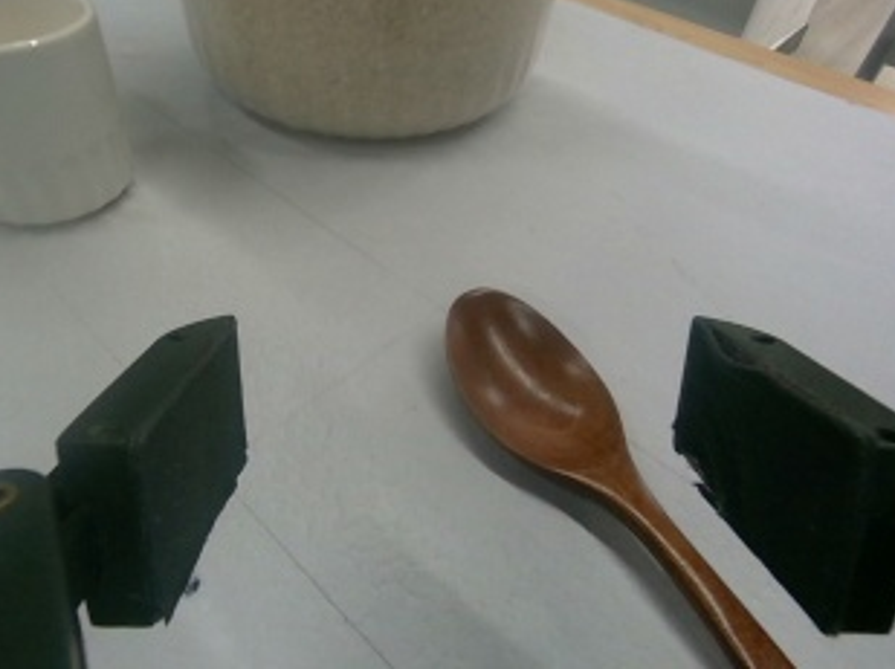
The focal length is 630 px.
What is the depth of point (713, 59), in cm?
38.7
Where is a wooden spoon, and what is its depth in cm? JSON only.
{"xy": [545, 395], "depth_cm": 17.8}
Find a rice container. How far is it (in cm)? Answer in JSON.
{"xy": [363, 44], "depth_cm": 23.8}
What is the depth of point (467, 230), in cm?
25.1
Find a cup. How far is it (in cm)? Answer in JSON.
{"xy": [15, 97], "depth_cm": 19.6}
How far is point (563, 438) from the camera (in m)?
0.172
